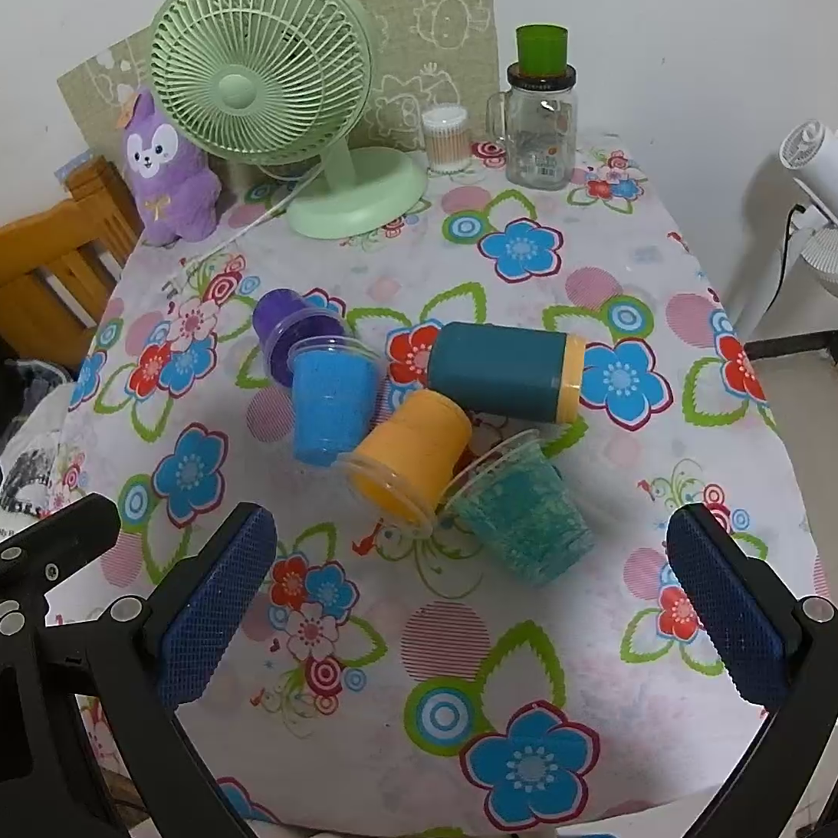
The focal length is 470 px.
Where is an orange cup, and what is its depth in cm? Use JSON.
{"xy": [403, 463], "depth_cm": 27.5}
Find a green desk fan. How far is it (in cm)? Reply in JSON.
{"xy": [258, 47], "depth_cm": 27.1}
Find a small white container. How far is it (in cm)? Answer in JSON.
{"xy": [445, 123], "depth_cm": 49.3}
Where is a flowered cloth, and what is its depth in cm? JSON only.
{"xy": [395, 688], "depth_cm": 25.4}
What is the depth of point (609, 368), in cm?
37.4
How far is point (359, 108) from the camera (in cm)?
35.9
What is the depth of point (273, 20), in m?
0.254
